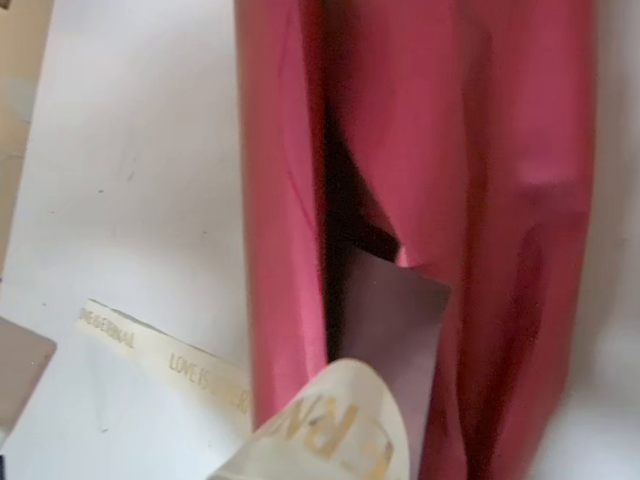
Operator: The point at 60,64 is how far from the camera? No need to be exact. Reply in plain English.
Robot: About 24 in.
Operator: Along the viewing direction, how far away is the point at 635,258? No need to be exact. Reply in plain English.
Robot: 5 in or so.
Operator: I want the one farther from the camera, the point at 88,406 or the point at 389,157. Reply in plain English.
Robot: The point at 88,406.
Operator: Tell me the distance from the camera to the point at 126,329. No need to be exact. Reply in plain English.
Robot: I'd say 15 in.
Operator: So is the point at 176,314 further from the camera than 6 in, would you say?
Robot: Yes.
